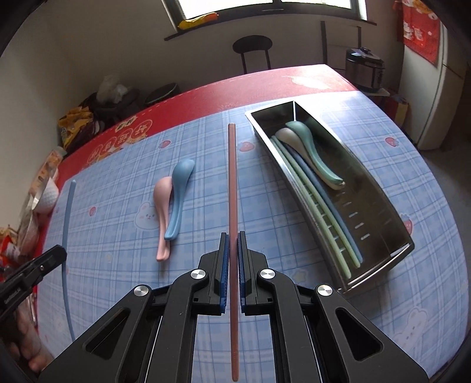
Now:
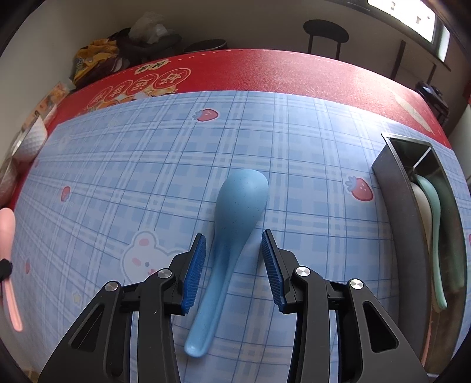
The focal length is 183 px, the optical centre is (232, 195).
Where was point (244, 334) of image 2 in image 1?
[193, 227]
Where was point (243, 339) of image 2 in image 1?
[193, 229]
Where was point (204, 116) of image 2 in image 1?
[163, 145]
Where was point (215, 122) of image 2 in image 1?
[169, 145]
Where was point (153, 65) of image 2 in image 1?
[127, 122]
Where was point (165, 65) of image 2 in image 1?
[135, 121]
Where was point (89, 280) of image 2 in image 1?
[116, 242]
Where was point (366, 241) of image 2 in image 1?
[251, 167]
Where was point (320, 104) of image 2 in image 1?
[225, 113]
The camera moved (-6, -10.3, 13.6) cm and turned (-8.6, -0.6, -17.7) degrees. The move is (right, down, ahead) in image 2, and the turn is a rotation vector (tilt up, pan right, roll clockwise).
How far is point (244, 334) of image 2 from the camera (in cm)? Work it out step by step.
In image 1: (193, 227)
Lens distortion: too large to triangulate
Estimated depth ≈ 9.5 cm
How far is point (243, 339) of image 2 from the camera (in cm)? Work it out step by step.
In image 1: (193, 229)
Lens distortion: too large to triangulate
Estimated depth ≈ 9.4 cm
